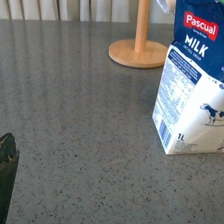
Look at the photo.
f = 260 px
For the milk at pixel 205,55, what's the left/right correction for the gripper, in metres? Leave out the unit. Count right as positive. +0.096
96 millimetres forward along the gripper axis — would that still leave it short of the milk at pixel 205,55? yep
